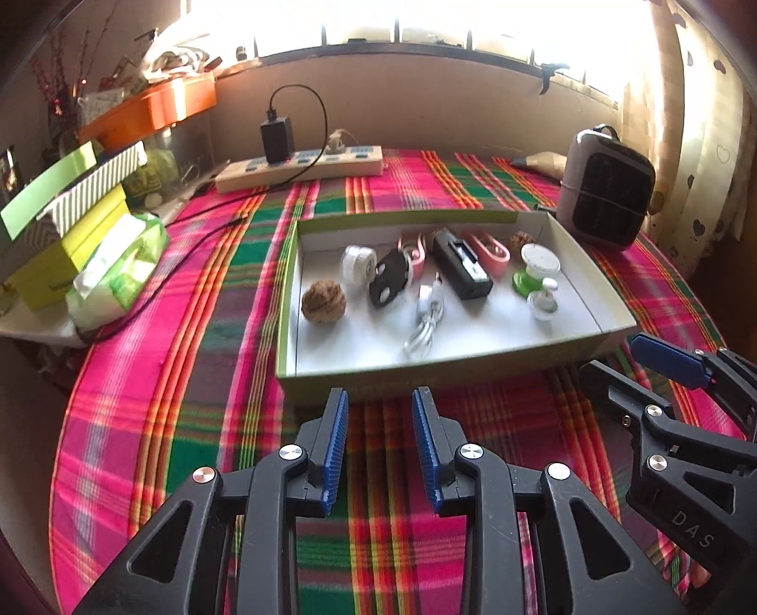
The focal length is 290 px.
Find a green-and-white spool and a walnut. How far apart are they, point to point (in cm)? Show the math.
Green-and-white spool: at (535, 270), depth ≈ 19.4 cm
Walnut: at (324, 302), depth ≈ 17.5 cm
Difference in the image plane ≈ 15.2 cm
Depth difference = 19.4 − 17.5 = 1.9 cm
Straight-line distance = √(difference in the image plane² + depth difference²) = √(15.2² + 1.9²) = 15.3 cm
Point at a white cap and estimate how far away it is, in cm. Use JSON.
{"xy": [358, 263], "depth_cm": 20.0}
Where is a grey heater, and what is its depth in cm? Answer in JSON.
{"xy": [606, 189], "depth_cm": 21.7}
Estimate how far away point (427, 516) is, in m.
0.119
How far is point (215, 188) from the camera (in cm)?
39.1
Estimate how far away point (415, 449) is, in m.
0.142
